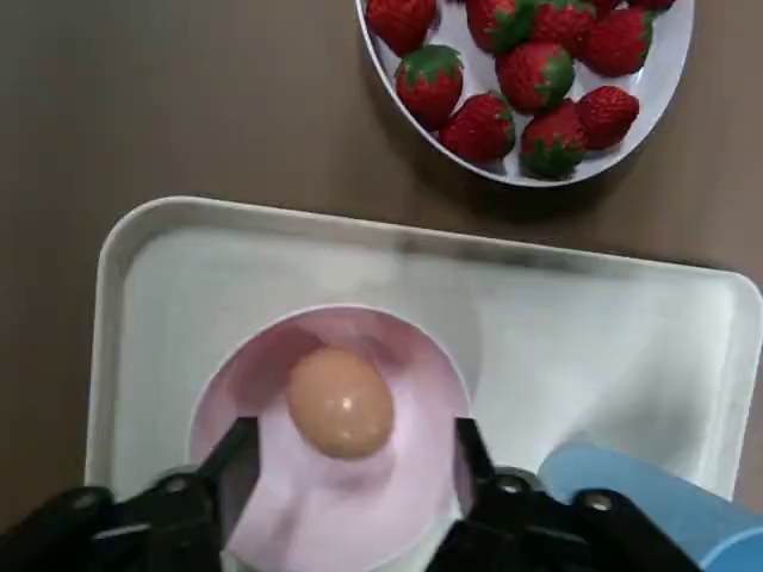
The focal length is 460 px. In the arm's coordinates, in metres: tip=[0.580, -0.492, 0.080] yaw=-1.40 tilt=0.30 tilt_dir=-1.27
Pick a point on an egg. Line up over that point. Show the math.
Egg: pixel (340, 402)
Where the gripper would land: (351, 429)
Gap right in the picture ≈ -0.003 m
Gap up in the picture ≈ 0.010 m
Picture right, in the arm's axes = (cos(yaw), sin(yaw)) = (cos(-1.40), sin(-1.40)) = (0.170, -0.985)
Picture up, in the arm's axes = (-sin(yaw), cos(yaw)) = (0.985, 0.170)
Move = gap right * picture right + gap up * picture up = -0.003 * (0.170, -0.985) + 0.010 * (0.985, 0.170) = (0.009, 0.005) m
New position = tip + move = (0.580, -0.492) + (0.009, 0.005) = (0.589, -0.487) m
Length of the move = sqrt(0.009^2 + 0.005^2) = 0.010 m
Lined up already (within 0.02 m)? 0.010 < 0.02, so yes
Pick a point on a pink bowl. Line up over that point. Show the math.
Pink bowl: pixel (399, 502)
Where the gripper would land: (351, 429)
Gap right in the picture ≈ 0.033 m
Gap up in the picture ≈ -0.060 m
Picture right, in the arm's axes = (cos(yaw), sin(yaw)) = (cos(-1.40), sin(-1.40)) = (0.170, -0.985)
Picture up, in the arm's axes = (-sin(yaw), cos(yaw)) = (0.985, 0.170)
Move = gap right * picture right + gap up * picture up = 0.033 * (0.170, -0.985) + (-0.060) * (0.985, 0.170) = (-0.053, -0.043) m
New position = tip + move = (0.580, -0.492) + (-0.053, -0.043) = (0.527, -0.535) m
Length of the move = sqrt((-0.053)^2 + (-0.043)^2) = 0.068 m
Lined up already (within 0.02 m)? 0.068 >= 0.02, so no
